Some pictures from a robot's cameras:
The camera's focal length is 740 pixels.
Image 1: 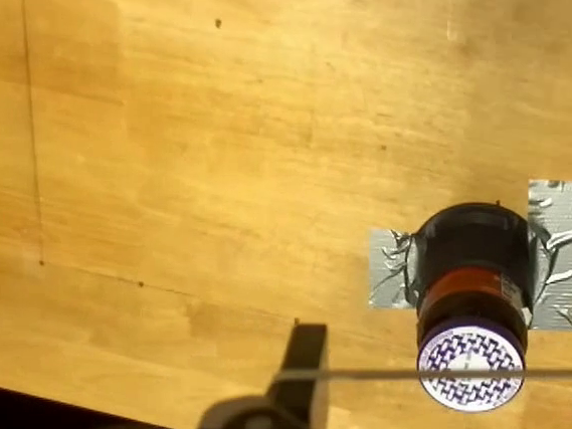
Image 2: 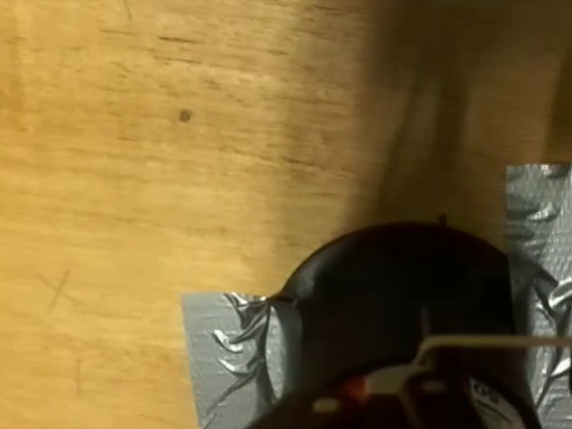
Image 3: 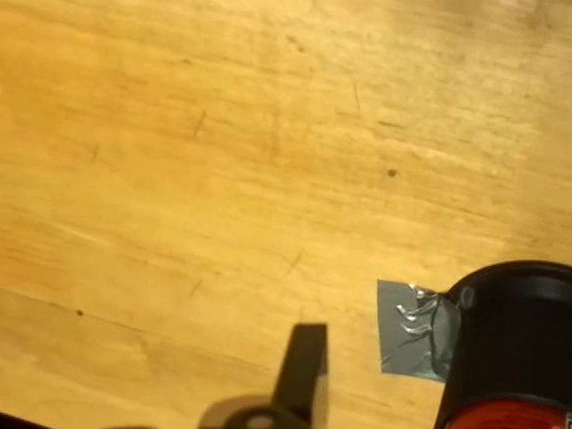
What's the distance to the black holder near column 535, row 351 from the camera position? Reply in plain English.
Around 30.0 cm.
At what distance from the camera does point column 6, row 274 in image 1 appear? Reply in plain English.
About 66.8 cm from the camera.
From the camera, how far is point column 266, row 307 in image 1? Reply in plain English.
It's 61.5 cm away.
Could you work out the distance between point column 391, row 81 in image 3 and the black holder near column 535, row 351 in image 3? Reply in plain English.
12.8 cm or so.
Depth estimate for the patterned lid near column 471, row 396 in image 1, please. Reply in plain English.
Depth: 43.9 cm.
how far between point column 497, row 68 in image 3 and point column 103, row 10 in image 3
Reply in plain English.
Close to 16.8 cm.
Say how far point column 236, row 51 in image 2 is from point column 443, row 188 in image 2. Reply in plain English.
Somewhere around 8.2 cm.
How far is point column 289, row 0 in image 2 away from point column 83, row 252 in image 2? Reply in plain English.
That's roughly 11.6 cm.
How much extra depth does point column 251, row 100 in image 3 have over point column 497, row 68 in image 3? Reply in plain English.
It's 5.2 cm deeper.
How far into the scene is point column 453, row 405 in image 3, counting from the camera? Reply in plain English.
I'd estimate 30.5 cm.
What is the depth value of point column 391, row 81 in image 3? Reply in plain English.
It's roughly 29.8 cm from the lens.
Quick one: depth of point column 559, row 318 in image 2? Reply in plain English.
About 25.8 cm from the camera.
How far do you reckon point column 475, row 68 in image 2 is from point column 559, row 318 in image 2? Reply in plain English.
Straight line: 9.7 cm.
